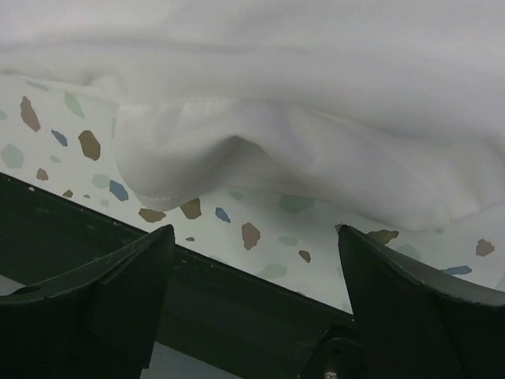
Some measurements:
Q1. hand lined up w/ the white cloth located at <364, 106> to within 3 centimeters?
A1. No

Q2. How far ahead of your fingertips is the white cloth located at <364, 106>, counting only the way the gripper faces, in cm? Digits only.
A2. 3.7

